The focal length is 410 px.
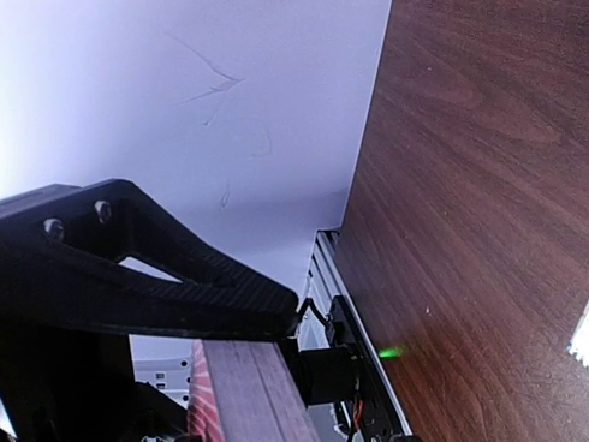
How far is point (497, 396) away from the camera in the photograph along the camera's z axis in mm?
229

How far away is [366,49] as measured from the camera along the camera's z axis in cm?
43.8

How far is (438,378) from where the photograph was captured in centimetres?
29.7

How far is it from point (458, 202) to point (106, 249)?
248 mm

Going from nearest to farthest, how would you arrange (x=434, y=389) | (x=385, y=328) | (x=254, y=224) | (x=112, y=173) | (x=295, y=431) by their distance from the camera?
(x=295, y=431)
(x=434, y=389)
(x=385, y=328)
(x=112, y=173)
(x=254, y=224)

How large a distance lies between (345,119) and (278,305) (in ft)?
1.405

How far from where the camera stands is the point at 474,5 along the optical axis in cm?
25.2

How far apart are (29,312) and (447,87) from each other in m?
0.307

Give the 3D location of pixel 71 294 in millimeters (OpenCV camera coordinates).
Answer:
(-50, 16, 82)

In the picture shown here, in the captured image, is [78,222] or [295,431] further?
[78,222]

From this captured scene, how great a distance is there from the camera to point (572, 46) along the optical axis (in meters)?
0.173

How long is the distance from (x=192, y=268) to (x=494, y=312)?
0.696 ft

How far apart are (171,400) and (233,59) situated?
382 millimetres

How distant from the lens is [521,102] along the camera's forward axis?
218mm

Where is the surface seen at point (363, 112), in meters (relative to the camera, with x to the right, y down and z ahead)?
(0.084, -0.133, 0.482)

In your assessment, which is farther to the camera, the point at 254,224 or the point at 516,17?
the point at 254,224

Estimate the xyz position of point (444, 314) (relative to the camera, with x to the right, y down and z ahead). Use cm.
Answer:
(11.7, 7.2, 29.8)

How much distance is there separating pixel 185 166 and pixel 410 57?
11.77 inches

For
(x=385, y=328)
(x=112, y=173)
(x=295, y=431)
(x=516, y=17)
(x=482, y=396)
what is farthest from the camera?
(x=112, y=173)

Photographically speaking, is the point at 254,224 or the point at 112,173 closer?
the point at 112,173

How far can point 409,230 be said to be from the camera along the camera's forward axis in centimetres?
35.3

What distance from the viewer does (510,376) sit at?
0.219 metres

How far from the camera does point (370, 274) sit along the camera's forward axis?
42.6 cm
